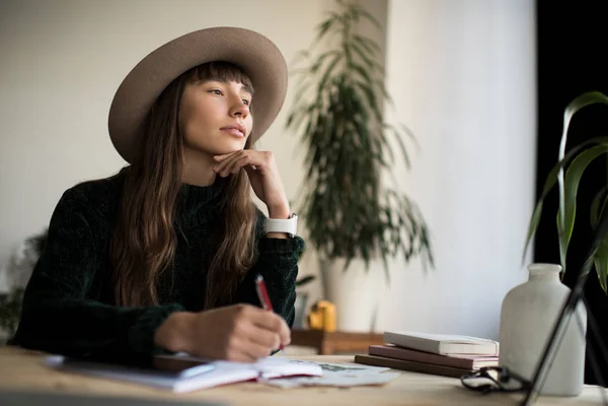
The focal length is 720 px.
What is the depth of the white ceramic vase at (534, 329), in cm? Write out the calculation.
Endpoints: (544, 263), (544, 394)
True size ≈ 18.2 cm
Size in the image = 394 − 263 = 131 px
Distance = focal length × true size ÷ size in the image = 720 × 18.2 ÷ 131 = 100.0 cm
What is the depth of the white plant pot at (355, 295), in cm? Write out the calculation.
Endpoints: (355, 260), (355, 331)
True size ≈ 33.6 cm
Size in the image = 331 − 260 = 71 px
Distance = focal length × true size ÷ size in the image = 720 × 33.6 ÷ 71 = 340.7 cm
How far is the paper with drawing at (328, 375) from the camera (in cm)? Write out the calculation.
Endpoints: (267, 380), (394, 378)
True size ≈ 17.2 cm
Size in the image = √((394 − 267)² + (380 − 378)²) = 127 px
Distance = focal length × true size ÷ size in the image = 720 × 17.2 ÷ 127 = 97.5 cm
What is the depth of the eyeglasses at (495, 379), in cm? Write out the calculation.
Endpoints: (461, 384), (530, 382)
True size ≈ 9.4 cm
Size in the image = √((530 − 461)² + (384 − 382)²) = 69 px
Distance = focal length × true size ÷ size in the image = 720 × 9.4 ÷ 69 = 98.1 cm
